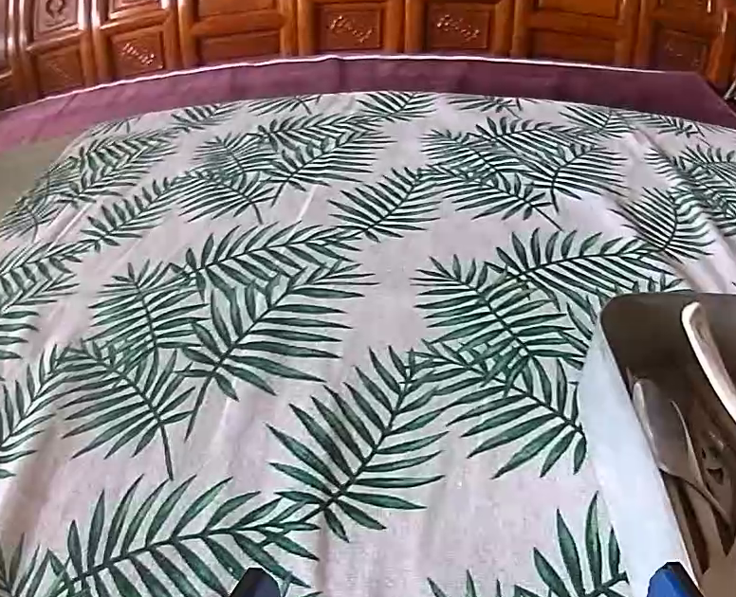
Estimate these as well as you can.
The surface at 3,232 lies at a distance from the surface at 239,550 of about 40.1 centimeters.
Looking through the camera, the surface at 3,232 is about 45.1 centimeters away.
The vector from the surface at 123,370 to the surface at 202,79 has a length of 93.9 centimeters.
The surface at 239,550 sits 21.6 centimeters from the camera.
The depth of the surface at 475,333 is 30.8 centimeters.
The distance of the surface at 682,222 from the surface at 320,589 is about 36.9 centimeters.
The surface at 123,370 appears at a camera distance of 30.2 centimeters.
